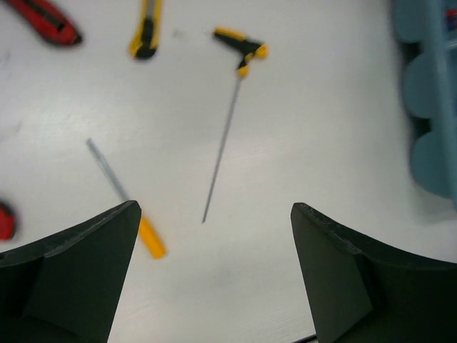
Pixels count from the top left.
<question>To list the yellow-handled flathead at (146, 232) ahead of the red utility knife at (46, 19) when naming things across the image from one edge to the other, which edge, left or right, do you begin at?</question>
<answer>Right.</answer>
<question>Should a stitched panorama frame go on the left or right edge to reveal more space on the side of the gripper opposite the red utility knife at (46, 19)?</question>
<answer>Right.</answer>
